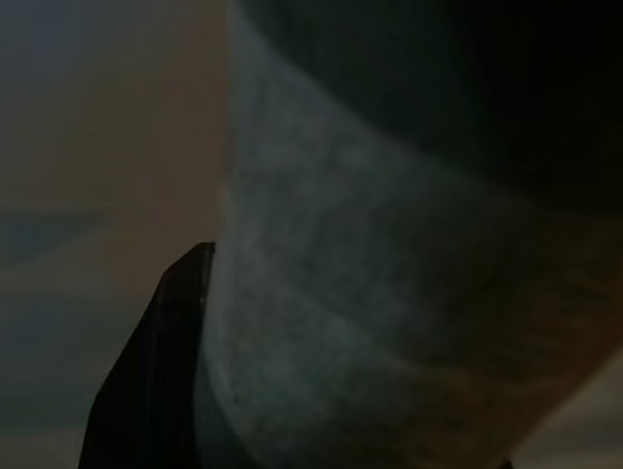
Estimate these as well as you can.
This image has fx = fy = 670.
The distance from the camera to point [492, 51] comes out to 41mm.
Of point [173, 289] and point [376, 243], the one in front from the camera's view is point [376, 243].
The camera is separated from point [412, 176] by 44mm.
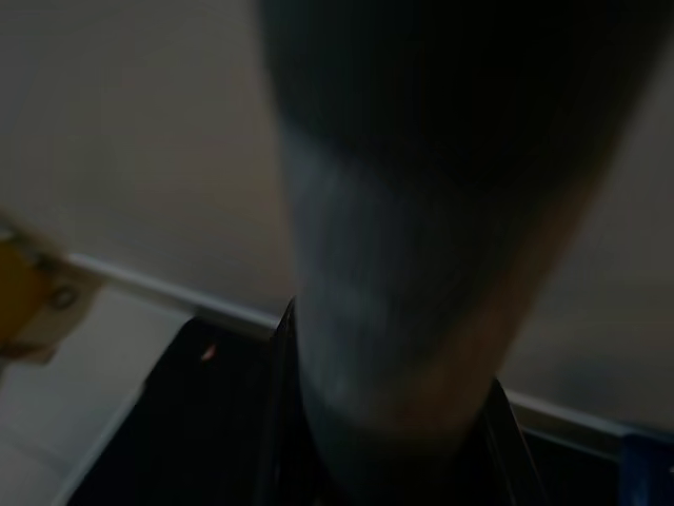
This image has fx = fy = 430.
The distance from the camera to the thick grey shaft at [399, 315] comes out to 68mm.
Of point [55, 316] and point [328, 460], the one in front from the camera's view is point [328, 460].
The camera is separated from point [22, 333] by 761mm.
